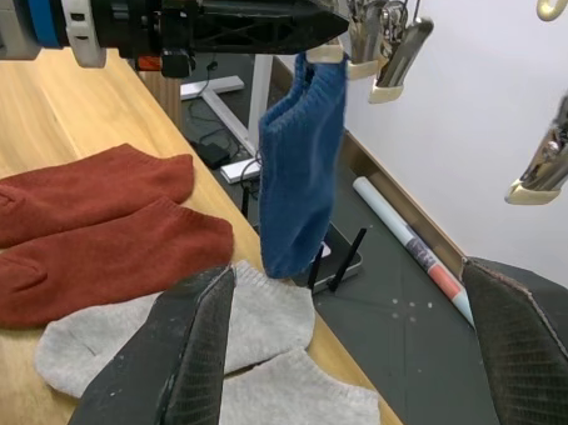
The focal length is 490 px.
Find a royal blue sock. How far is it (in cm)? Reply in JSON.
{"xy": [303, 126], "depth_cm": 32.0}
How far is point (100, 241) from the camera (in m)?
0.414
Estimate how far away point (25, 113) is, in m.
0.530
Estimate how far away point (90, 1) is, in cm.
20.6
